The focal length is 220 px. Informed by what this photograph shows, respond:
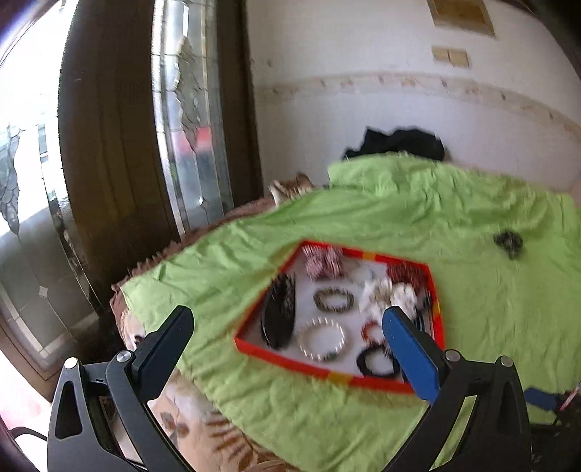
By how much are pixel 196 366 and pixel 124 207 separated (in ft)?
2.388

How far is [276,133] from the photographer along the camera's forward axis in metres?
1.178

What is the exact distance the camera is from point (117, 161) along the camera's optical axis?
1.965 feet

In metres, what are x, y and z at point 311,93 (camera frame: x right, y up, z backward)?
(0.118, 0.772, -0.966)

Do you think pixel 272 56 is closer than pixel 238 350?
No

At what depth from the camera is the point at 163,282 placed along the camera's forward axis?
1.298ft

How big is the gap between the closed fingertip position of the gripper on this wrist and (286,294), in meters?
0.175

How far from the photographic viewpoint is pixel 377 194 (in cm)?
71.2

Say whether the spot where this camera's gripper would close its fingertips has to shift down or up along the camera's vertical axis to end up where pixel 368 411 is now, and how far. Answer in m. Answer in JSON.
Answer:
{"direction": "down", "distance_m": 0.143}

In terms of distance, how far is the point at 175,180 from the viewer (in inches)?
33.64

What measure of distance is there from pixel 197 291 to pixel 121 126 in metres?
0.720

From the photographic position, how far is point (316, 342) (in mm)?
269

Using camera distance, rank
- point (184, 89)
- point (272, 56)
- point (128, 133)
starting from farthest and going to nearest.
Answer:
1. point (272, 56)
2. point (184, 89)
3. point (128, 133)

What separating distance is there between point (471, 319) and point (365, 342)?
207 mm

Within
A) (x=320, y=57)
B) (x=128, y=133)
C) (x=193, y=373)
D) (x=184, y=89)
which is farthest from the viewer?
(x=320, y=57)

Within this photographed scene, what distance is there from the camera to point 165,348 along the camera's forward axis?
74 mm

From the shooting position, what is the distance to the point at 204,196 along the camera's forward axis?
3.319ft

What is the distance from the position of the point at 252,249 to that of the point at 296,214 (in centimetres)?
22.2

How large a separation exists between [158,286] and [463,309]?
0.569 meters

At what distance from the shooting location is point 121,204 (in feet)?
2.170

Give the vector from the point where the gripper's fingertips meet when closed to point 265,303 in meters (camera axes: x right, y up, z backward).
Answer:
(-0.030, -0.044, -0.154)

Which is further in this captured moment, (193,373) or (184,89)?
(184,89)

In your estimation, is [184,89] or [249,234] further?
[184,89]

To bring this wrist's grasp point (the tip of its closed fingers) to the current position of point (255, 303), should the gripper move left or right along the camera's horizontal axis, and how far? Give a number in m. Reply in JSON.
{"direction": "left", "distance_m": 0.046}

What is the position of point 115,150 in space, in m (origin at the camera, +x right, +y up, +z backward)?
(-0.632, 0.336, -0.580)

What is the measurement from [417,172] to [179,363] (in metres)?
0.824

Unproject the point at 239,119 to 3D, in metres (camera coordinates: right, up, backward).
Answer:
(-0.263, 0.659, -1.048)
